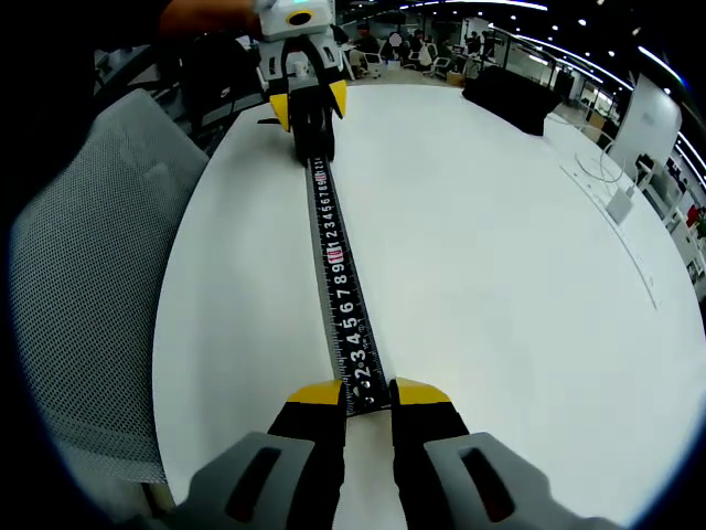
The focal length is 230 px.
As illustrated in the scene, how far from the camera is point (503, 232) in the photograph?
0.609 ft

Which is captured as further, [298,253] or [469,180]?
[469,180]

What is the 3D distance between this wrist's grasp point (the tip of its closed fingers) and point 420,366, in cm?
3.3

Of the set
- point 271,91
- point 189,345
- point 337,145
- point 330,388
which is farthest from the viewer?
point 337,145

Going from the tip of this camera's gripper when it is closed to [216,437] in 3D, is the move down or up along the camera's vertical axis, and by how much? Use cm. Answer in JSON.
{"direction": "down", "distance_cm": 4.7}

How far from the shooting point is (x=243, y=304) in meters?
0.156

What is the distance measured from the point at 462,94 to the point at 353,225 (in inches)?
21.81

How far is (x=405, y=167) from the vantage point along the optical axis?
239 millimetres

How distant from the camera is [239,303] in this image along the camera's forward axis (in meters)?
0.156

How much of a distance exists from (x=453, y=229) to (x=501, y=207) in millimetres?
73

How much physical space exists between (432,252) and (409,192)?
72 millimetres

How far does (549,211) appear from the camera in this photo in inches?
8.05

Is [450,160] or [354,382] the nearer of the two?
[354,382]

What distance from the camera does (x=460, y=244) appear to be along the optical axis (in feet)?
0.585

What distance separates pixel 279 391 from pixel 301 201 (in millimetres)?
165

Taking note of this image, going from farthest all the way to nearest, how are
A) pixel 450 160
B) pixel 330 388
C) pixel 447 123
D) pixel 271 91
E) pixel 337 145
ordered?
1. pixel 447 123
2. pixel 337 145
3. pixel 450 160
4. pixel 271 91
5. pixel 330 388

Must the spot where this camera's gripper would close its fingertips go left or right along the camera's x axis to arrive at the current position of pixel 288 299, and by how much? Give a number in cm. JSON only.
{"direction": "left", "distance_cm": 5.4}

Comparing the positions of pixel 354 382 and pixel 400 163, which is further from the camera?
pixel 400 163

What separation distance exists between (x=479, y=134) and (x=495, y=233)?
0.776ft

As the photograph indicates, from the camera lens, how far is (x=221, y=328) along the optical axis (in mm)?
145

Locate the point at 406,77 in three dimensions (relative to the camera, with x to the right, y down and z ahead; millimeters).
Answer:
(833, -3552, 3174)

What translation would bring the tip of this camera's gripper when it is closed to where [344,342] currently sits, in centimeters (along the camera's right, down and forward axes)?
(-1.3, -2.1, 0.5)

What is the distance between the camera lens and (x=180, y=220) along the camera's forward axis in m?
0.239

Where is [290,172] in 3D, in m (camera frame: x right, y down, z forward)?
(-0.080, -0.111, 0.241)

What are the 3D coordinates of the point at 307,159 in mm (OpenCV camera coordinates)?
(-59, -123, 233)

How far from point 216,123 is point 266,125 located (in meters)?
0.814

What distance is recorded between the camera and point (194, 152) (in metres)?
0.273
